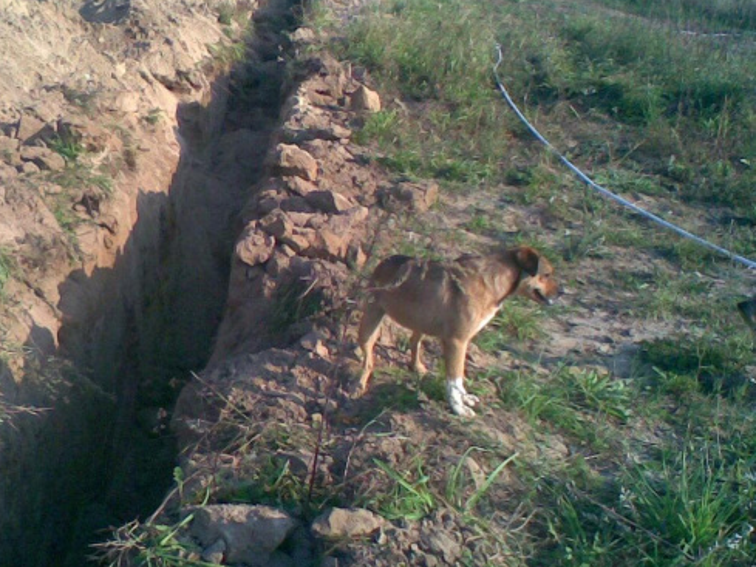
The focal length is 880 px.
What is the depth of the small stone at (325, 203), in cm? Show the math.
Edges: (306, 194), (350, 209)
Actual size ≈ 34.8 cm
Apparent size = √((350 − 306)² + (209 − 194)²) = 46 px
Depth = focal length × actual size ÷ apparent size = 880 × 34.8 ÷ 46 = 665.7 cm
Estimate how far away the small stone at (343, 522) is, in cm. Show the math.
Edges: (311, 524), (386, 524)
Actual size ≈ 30.3 cm
Apparent size = 386 − 311 = 75 px
Depth = focal length × actual size ÷ apparent size = 880 × 30.3 ÷ 75 = 355.5 cm
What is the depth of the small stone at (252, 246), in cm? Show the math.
Edges: (265, 231), (244, 264)
Actual size ≈ 26.6 cm
Apparent size = √((265 − 244)² + (264 − 231)²) = 39 px
Depth = focal length × actual size ÷ apparent size = 880 × 26.6 ÷ 39 = 600.2 cm
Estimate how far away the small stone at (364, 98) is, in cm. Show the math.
Edges: (350, 98), (380, 99)
Actual size ≈ 30.1 cm
Apparent size = √((380 − 350)² + (99 − 98)²) = 30 px
Depth = focal length × actual size ÷ apparent size = 880 × 30.1 ÷ 30 = 882.9 cm
